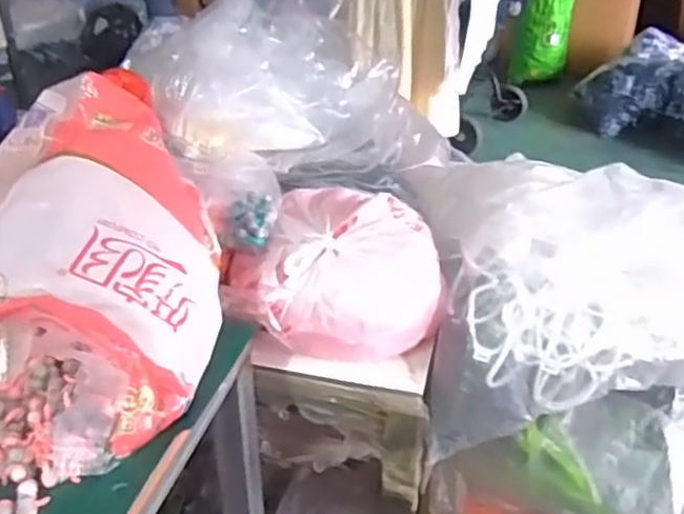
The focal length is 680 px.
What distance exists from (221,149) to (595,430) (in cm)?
55.2

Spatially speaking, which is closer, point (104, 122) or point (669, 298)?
point (104, 122)

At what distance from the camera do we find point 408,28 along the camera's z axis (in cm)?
200.3

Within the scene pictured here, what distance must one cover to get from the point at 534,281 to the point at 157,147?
439 millimetres

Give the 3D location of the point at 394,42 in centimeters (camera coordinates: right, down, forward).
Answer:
(15.6, -64.2, 201.9)

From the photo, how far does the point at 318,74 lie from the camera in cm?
97.1

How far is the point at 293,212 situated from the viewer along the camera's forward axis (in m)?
0.82

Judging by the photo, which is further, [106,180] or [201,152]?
[201,152]

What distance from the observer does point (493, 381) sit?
0.73 m

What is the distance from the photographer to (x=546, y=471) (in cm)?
79.7

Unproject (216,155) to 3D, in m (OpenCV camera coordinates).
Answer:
(-0.154, -0.125, 0.830)

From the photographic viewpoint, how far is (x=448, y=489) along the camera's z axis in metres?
0.91

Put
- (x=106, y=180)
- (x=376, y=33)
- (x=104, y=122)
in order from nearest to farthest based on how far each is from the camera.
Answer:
(x=106, y=180)
(x=104, y=122)
(x=376, y=33)

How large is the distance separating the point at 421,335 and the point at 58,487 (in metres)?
0.40

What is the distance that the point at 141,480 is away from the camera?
54.2 centimetres

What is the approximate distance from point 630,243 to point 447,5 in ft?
4.46

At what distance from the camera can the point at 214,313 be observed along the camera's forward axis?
0.65 metres

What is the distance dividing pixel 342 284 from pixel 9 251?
320 mm

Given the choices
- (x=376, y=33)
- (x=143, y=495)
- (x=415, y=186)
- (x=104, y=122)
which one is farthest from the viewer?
(x=376, y=33)

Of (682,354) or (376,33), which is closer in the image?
(682,354)

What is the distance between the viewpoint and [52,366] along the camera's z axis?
61.8 cm

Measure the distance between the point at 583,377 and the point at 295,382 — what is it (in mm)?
318

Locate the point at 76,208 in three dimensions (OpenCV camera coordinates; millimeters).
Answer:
(-225, -42, 575)
